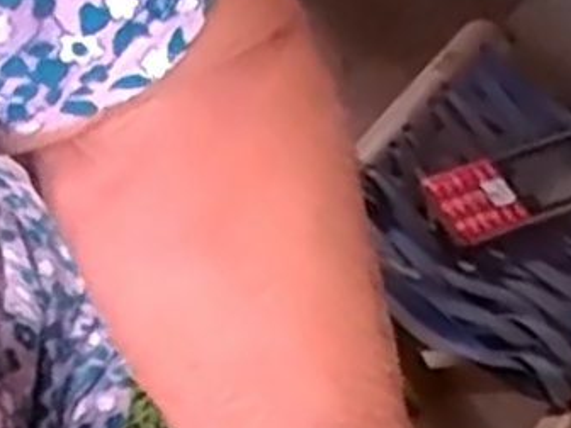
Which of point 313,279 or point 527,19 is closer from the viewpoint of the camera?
point 313,279

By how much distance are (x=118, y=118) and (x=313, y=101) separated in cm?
5.2

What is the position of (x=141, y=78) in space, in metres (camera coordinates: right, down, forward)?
(-0.035, -0.033, 0.300)

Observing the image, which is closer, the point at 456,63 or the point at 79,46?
the point at 79,46

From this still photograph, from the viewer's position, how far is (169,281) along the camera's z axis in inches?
11.41

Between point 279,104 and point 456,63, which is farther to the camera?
point 456,63

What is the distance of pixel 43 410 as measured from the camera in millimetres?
367

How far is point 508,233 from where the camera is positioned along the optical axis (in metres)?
0.75

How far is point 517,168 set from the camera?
76.3cm

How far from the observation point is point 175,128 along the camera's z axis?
0.30 m

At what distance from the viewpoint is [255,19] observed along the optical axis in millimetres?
324

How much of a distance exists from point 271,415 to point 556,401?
0.41m

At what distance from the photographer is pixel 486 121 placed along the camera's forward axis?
0.78 metres

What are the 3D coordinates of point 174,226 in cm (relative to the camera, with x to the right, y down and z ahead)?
(-2.7, 0.3, 29.3)

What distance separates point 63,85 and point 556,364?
1.455 feet

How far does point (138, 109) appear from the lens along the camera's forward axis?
31.3 cm

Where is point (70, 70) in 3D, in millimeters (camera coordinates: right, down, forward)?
(-51, -34, 286)

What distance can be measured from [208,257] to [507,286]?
450mm

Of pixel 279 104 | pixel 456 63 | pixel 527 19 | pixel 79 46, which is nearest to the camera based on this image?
pixel 79 46

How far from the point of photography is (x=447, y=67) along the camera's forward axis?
79.4cm

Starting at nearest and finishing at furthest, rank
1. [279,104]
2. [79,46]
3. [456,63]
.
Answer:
[79,46] < [279,104] < [456,63]

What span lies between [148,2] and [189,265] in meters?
0.06

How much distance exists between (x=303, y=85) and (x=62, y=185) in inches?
2.76
